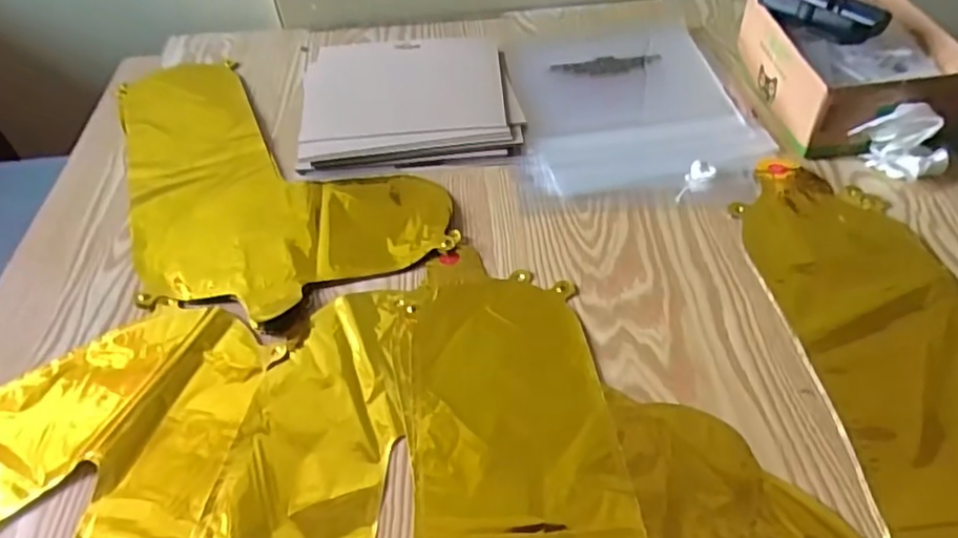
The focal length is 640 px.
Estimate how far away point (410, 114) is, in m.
0.625
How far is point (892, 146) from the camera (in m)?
0.489
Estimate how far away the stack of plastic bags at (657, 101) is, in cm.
62.6
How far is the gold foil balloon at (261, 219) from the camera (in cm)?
59.6
